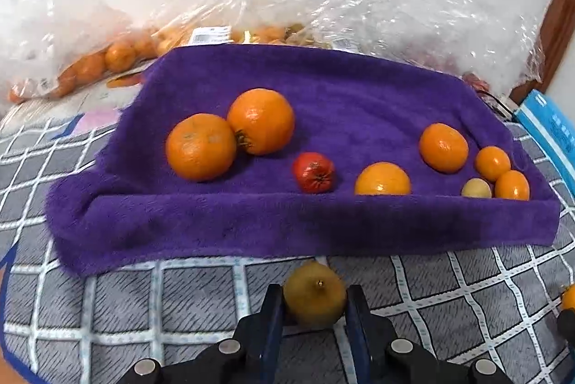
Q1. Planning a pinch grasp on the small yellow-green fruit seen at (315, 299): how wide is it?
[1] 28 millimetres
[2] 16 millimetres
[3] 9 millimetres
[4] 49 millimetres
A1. 1

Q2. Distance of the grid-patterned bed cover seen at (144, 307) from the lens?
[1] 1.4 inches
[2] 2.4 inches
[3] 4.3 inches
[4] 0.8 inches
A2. 3

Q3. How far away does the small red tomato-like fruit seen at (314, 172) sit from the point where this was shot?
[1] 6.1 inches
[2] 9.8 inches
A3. 1

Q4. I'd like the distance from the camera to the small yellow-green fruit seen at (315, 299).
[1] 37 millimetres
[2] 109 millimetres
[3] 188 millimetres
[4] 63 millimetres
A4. 2

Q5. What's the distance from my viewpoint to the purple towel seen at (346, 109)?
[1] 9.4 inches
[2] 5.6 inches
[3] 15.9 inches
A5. 1

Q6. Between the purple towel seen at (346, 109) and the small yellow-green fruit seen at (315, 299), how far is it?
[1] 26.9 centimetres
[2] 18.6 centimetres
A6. 2

